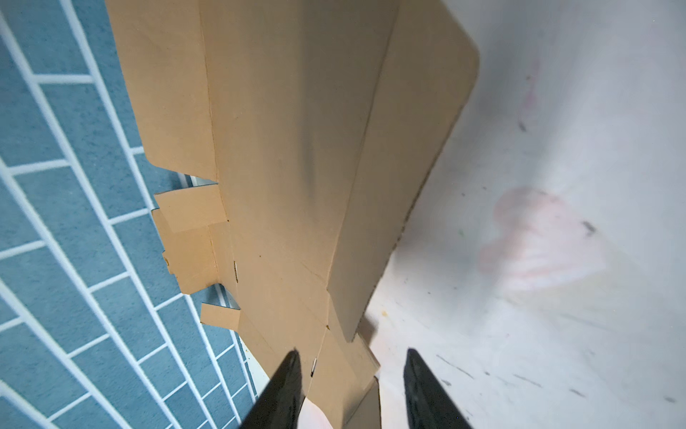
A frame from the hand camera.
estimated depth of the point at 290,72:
5 inches
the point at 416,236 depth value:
4 inches
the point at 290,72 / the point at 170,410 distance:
21 inches
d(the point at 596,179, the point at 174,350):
19 inches
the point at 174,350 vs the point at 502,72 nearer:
The point at 502,72
